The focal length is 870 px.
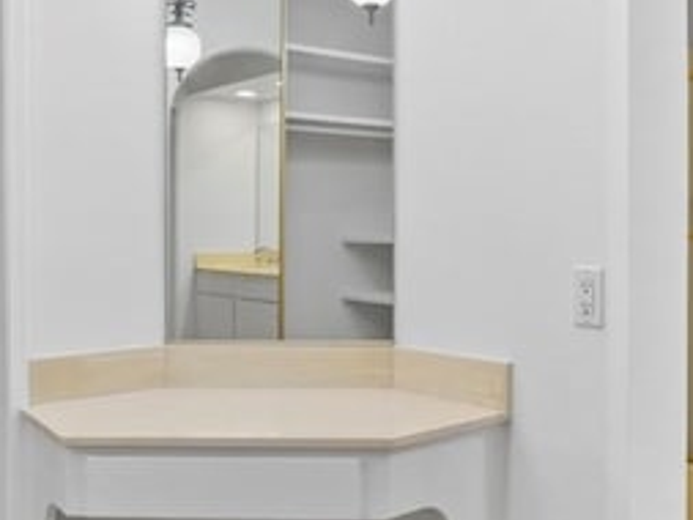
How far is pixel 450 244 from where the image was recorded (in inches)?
80.0

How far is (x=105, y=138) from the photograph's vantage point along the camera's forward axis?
2.18 meters

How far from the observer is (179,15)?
224 centimetres

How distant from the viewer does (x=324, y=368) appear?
2231mm

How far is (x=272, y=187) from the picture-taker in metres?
2.28

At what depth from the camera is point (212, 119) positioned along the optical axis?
2.26m

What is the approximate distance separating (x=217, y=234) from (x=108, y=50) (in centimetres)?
51

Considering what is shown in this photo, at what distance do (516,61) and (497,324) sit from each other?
1.90ft

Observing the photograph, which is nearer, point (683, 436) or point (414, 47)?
point (683, 436)

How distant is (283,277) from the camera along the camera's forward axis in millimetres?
2280

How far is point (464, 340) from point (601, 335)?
41cm

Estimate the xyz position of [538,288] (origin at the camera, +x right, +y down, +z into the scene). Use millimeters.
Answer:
(410, 61, 1801)

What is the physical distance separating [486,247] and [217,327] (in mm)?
759

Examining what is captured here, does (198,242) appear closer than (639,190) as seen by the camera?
No

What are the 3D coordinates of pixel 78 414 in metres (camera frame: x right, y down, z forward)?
(-0.58, 0.34, 2.02)

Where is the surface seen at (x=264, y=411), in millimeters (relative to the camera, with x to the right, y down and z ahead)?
(-175, 340, 1988)

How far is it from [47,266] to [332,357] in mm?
700

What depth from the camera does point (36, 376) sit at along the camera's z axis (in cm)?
210

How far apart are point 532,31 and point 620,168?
0.39m

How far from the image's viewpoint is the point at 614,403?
163cm

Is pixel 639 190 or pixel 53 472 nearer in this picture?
pixel 639 190
